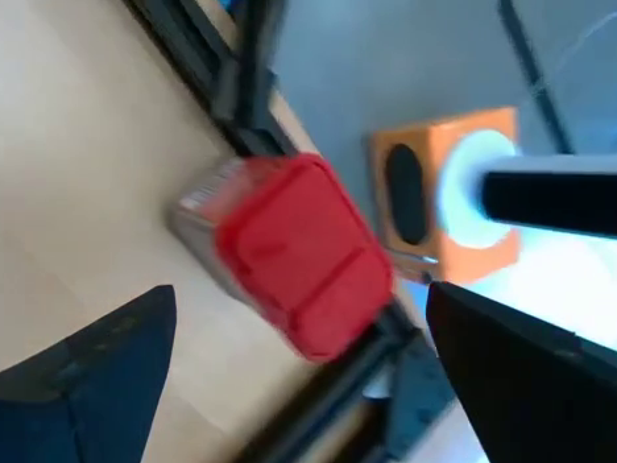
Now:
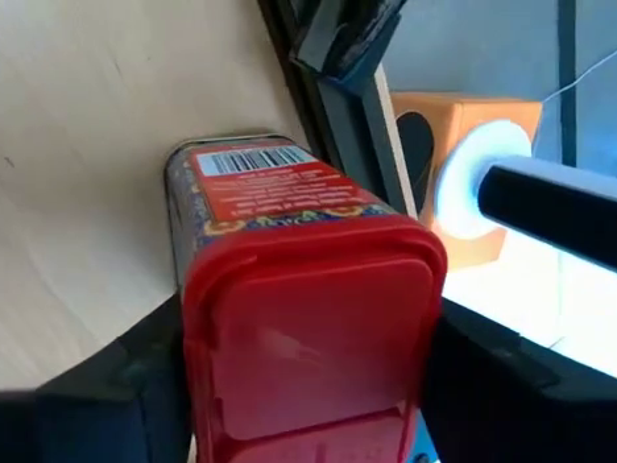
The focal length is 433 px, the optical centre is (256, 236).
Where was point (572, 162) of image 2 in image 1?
[571, 151]
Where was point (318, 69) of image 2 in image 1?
[231, 118]
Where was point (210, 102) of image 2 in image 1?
[171, 158]
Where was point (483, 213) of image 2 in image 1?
[490, 218]
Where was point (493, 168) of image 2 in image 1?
[488, 175]
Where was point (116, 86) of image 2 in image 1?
[108, 161]
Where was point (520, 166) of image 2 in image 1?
[509, 167]
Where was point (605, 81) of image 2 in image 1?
[575, 72]
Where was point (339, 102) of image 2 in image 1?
[254, 136]
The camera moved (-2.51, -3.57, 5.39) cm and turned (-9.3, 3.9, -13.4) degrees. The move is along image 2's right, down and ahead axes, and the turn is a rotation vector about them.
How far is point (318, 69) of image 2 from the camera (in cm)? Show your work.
Same point in image 1: (231, 118)
Lens distortion: small
Without the rotation = (231, 118) rotated by (9.3, -3.9, 13.4) degrees = (238, 32)
Parallax in x = 238 - 318 = -80 px
Pixels from centre = 238 - 256 = -18 px
Depth = (focal length * move right - pixels from centre * move ahead) / parallax = (433 * (-2.51) - (-18) * 5.39) / (-80) = (-1086.83 - (-97.02)) / (-80) = -989.81 / (-80) = 12.4 cm
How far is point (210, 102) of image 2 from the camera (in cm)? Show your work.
Same point in image 1: (171, 158)
Lens distortion: small
Without the rotation = (171, 158) rotated by (9.3, -3.9, 13.4) degrees = (166, 59)
Parallax in x = 166 - 210 = -44 px
Pixels from centre = 166 - 256 = -90 px
Depth = (focal length * move right - pixels from centre * move ahead) / parallax = (433 * (-2.51) - (-90) * 5.39) / (-44) = (-1086.83 - (-485.1)) / (-44) = -601.73 / (-44) = 13.7 cm
